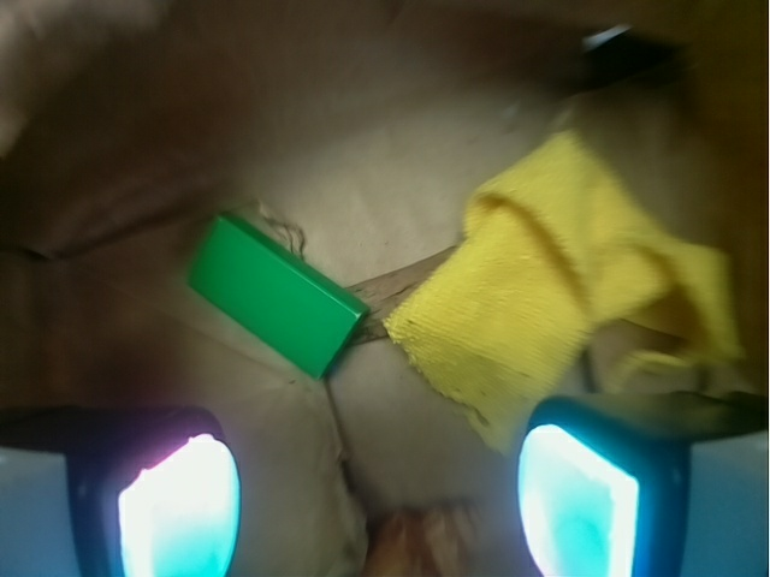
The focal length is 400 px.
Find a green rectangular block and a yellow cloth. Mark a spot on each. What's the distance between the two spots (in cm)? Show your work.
Green rectangular block: pixel (244, 273), depth ≈ 13.9 cm
Yellow cloth: pixel (560, 257), depth ≈ 13.1 cm
Gap in the image plane ≈ 10.8 cm
Depth gap = 13.9 − 13.1 = 0.8 cm
Total distance = √(gap in the image plane² + depth gap²) = √(10.8² + 0.8²) = 10.8 cm
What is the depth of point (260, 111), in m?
0.14
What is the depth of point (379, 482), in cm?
15.9
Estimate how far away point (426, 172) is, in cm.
16.4
